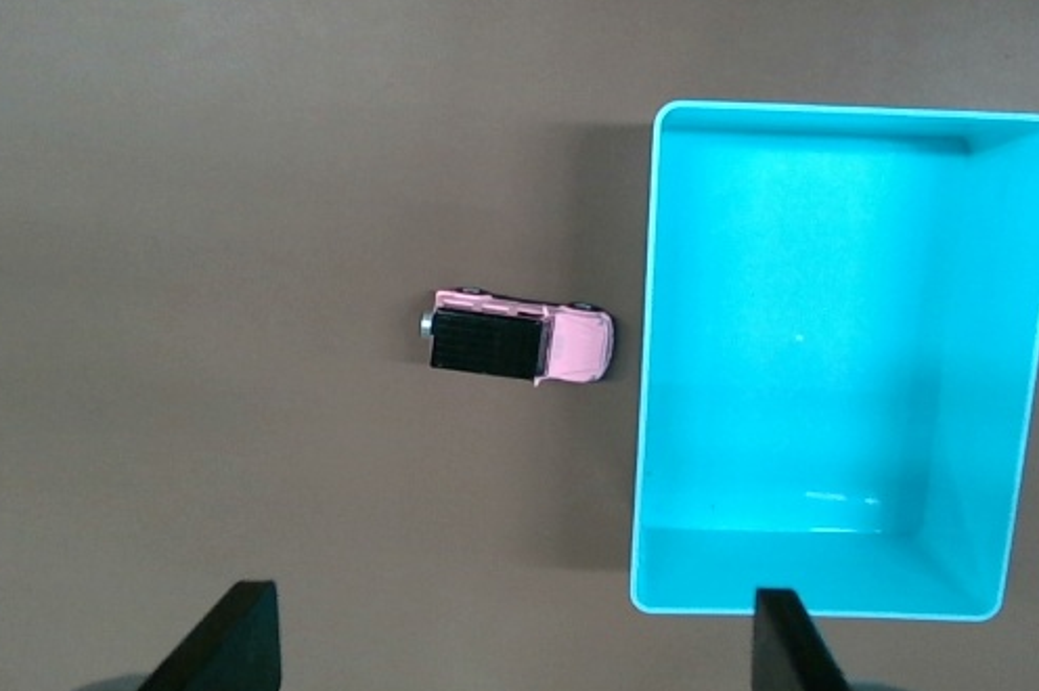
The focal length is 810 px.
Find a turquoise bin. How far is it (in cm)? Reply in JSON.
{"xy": [849, 260], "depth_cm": 57.2}
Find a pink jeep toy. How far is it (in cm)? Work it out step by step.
Pixel: (484, 333)
Edges: (421, 323), (609, 351)
Span in pixels = √((609 − 421)² + (351 − 323)²) = 190 px
True span ≈ 12.8 cm
Distance from the camera = focal length × true span / span in pixels = 810 × 12.8 / 190 = 54.6 cm
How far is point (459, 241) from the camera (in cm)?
57.1
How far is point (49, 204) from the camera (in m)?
0.562
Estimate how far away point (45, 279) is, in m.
0.572
